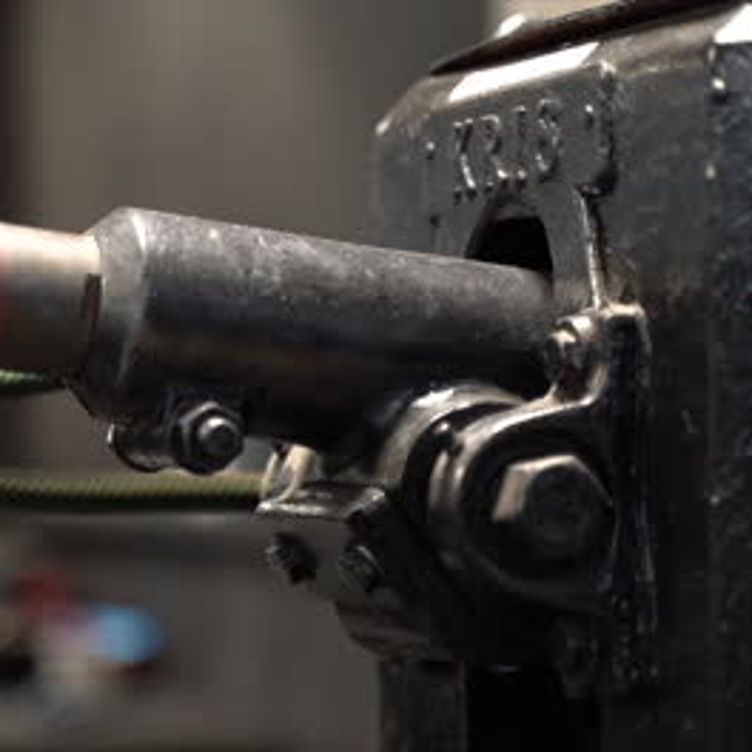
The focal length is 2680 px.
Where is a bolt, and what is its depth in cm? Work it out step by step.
Pixel: (554, 508)
Opposite edges: (502, 482), (605, 534)
Apparent size = sqrt((605 - 502)**2 + (534 - 482)**2) = 115 px
Actual size ~ 2.9 cm
Distance = focal length * actual size / apparent size = 2680 * 2.9 / 115 = 67.6 cm
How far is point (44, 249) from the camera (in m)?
0.686
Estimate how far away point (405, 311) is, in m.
0.716
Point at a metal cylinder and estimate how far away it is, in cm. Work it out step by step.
Pixel: (297, 329)
Opposite edges: (98, 323), (548, 329)
Apparent size = sqrt((548 - 98)**2 + (329 - 323)**2) = 450 px
Actual size ~ 11.8 cm
Distance = focal length * actual size / apparent size = 2680 * 11.8 / 450 = 70.3 cm
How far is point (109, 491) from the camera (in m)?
0.868
